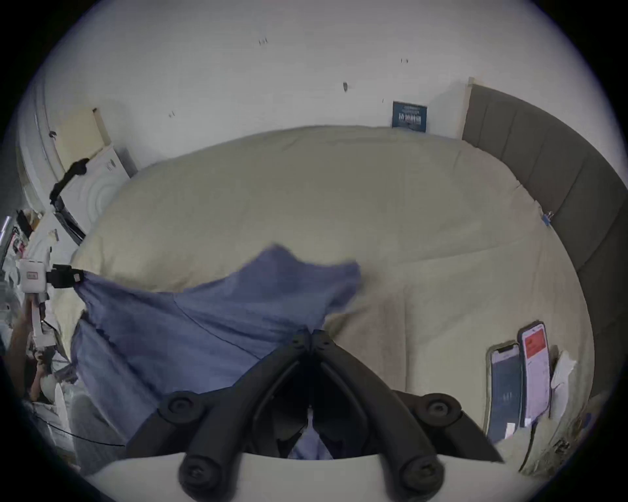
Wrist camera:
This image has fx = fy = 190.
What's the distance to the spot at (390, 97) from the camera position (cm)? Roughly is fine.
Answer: 65 centimetres
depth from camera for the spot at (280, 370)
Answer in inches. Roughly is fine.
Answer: 3 inches
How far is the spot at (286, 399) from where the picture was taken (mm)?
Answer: 68 millimetres
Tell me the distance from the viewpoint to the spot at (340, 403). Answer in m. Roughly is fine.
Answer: 0.06 metres
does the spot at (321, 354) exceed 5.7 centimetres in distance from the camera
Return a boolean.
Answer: true
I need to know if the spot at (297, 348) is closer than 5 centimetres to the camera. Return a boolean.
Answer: false
